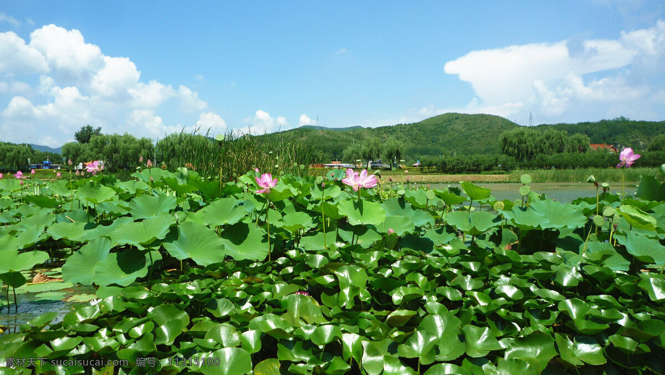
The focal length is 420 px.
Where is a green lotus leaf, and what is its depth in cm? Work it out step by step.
Position in the image: (143, 231)
Edge pixels: (111, 239), (175, 222)
Size in pixels = √((175 - 111)² + (239 - 222)²) = 66 px
Physical size ≈ 42.0 cm
Distance = focal length · physical size / size in pixels = 420 · 42.0 / 66 = 267.3 cm
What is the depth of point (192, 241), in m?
2.735
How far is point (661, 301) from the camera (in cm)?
246.0
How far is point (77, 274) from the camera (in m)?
2.681
